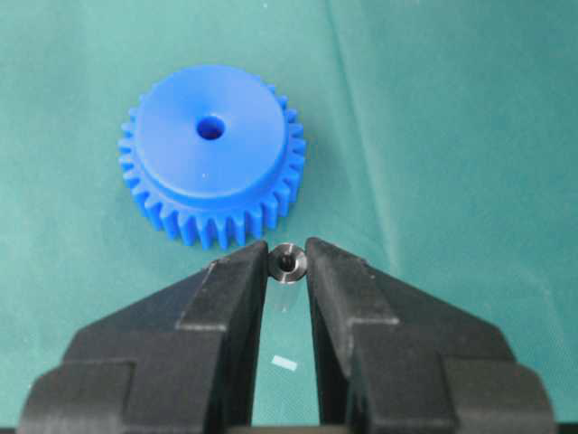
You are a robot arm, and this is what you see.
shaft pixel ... (289, 264)
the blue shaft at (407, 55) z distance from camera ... Not in frame
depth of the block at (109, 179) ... Not in frame
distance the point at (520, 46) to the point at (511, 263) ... 13 cm
